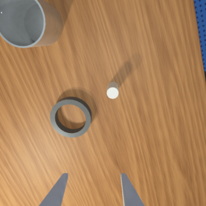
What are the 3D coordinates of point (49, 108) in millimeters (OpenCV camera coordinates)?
(-136, 15, 486)

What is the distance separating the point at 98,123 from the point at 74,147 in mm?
98

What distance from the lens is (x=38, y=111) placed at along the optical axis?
1.610 ft

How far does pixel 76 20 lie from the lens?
419 millimetres

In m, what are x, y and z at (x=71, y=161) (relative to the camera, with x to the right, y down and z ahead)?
(-0.090, 0.165, 0.533)

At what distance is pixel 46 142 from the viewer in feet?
1.70

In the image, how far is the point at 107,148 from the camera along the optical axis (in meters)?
0.51

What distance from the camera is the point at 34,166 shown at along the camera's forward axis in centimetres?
54.6

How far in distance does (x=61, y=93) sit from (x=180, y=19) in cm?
30.7

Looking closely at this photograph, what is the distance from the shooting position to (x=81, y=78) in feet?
1.50

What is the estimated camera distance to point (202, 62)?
0.43 m

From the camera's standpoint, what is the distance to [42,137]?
1.687ft

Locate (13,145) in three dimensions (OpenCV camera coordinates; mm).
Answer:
(-250, 120, 528)

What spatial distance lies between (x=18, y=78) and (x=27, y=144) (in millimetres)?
185

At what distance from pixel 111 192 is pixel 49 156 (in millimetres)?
210

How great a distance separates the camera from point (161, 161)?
0.52 meters
